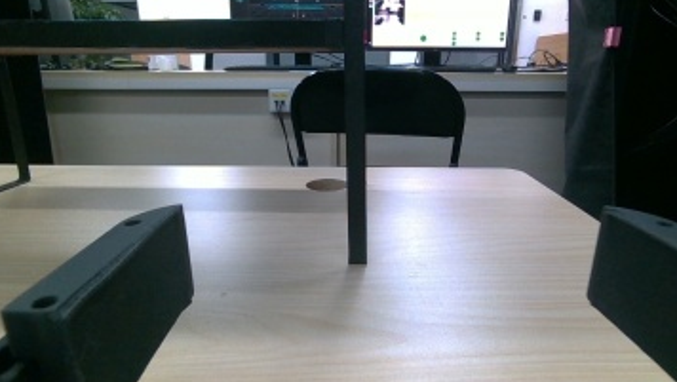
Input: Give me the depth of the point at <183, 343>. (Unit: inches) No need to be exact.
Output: 8 in from the camera.
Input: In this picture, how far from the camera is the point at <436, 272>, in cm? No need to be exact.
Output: 27 cm from the camera.
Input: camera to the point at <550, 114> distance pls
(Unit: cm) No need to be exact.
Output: Its depth is about 147 cm.
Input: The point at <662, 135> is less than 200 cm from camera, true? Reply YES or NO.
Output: YES
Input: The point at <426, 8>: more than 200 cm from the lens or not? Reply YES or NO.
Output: NO
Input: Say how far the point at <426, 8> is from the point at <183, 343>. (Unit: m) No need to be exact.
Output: Just about 1.76 m.
